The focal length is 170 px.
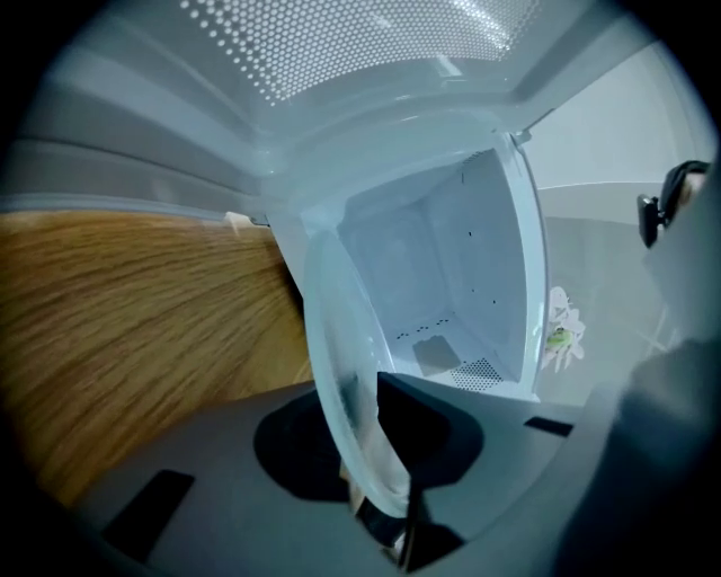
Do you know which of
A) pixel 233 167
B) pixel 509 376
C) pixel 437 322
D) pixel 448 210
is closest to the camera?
pixel 233 167

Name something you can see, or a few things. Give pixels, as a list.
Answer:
- clear turntable plate (337, 337)

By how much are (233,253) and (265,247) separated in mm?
39

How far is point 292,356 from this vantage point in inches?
4.96

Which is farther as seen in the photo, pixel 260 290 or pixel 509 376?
pixel 509 376

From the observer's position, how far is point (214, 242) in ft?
0.28

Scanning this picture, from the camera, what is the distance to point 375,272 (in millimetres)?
364

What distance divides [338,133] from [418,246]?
30.3 cm

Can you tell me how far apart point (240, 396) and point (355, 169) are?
0.15 meters

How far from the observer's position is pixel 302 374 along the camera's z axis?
0.13 metres

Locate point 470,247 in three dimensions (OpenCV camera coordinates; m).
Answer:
(0.166, -0.065, 0.227)

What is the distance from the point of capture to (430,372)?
24.9cm

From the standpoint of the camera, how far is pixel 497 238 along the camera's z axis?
0.490 ft

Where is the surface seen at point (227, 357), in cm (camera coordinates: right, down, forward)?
(-7.0, 3.6, 7.3)

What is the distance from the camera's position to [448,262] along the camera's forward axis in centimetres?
31.4

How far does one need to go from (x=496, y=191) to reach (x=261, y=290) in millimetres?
216

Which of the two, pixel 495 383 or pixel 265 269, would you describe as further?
pixel 495 383

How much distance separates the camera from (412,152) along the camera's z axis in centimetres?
9.5
